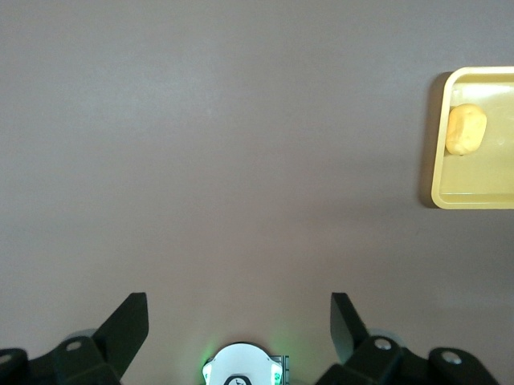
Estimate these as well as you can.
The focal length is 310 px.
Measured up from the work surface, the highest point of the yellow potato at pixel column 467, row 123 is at 4.2 cm.
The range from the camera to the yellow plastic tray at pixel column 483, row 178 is 61.7 cm.
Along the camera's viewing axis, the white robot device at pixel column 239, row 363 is 70.2 cm out.
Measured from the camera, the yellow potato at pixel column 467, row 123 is 55.4 cm away.
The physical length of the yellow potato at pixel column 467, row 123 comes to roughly 9.2 cm.
